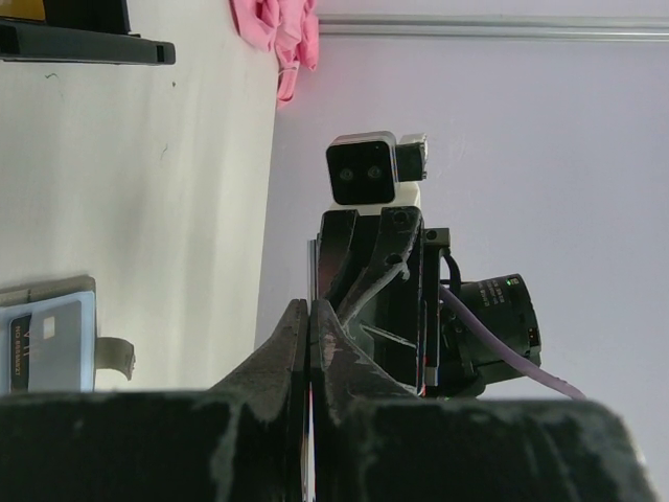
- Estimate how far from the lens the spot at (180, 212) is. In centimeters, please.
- The depth is 41.2 centimeters.
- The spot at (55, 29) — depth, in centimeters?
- The camera is 13.3 centimeters from the spot at (55, 29).
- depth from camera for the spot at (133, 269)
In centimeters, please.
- Somewhere near 33.6 centimeters.
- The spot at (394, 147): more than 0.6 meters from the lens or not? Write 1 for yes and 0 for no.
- 0
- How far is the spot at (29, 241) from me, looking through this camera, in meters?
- The depth is 0.228 meters.
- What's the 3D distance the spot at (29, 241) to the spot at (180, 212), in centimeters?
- My estimate is 18.7 centimeters.
